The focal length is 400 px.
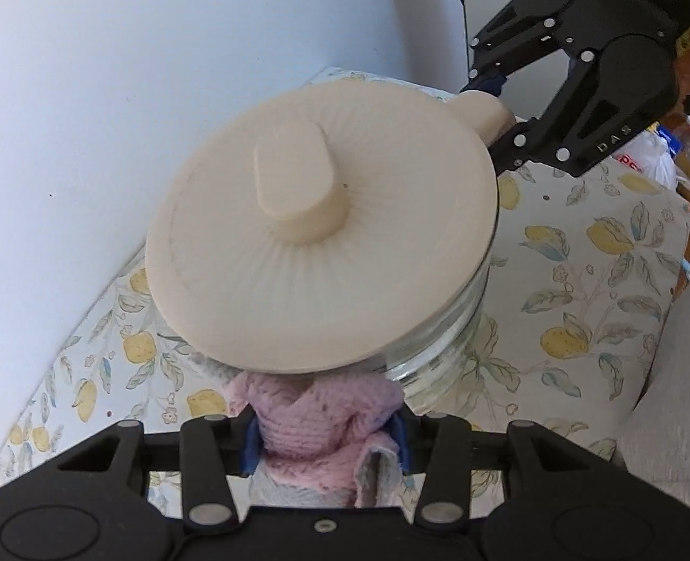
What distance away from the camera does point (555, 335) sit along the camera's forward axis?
0.267 m

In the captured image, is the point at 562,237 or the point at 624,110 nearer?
the point at 624,110

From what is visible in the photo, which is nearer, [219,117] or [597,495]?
[597,495]

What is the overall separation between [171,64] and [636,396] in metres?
0.517

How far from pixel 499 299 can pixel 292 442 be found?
0.752 feet

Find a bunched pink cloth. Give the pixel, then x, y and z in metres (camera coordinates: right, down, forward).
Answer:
(322, 415), at (-0.006, 0.039, 0.111)

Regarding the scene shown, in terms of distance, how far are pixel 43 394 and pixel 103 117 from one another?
1.039 feet

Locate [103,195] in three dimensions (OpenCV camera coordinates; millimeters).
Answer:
(-250, -92, 352)

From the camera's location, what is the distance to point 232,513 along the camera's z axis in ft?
0.189

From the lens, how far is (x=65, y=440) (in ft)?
1.031

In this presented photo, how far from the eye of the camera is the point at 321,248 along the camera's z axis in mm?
139

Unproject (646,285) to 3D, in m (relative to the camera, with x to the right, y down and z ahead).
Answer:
(0.252, 0.000, 0.262)

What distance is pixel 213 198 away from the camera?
0.163m

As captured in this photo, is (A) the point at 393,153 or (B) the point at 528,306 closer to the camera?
(A) the point at 393,153

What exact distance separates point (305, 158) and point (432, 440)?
0.104 metres

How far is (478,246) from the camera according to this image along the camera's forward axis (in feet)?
0.405

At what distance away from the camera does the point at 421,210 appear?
0.136 metres

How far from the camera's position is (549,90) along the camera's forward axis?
0.476 metres
